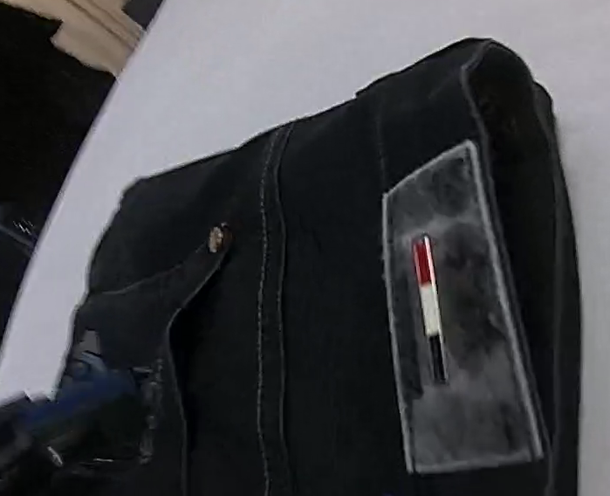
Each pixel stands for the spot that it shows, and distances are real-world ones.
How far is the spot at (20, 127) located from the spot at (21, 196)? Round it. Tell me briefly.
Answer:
Around 0.2 m.
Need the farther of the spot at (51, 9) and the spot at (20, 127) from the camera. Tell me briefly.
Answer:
The spot at (51, 9) lies farther out.
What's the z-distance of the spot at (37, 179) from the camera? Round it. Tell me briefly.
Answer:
The camera is 1.4 m from the spot at (37, 179).
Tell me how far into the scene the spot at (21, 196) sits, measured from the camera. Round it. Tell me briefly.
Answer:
1.4 m.
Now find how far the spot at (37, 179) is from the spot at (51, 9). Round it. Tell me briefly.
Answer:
Roughly 0.7 m in a straight line.
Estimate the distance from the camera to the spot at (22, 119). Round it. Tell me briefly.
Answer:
It's roughly 1.4 m from the lens.
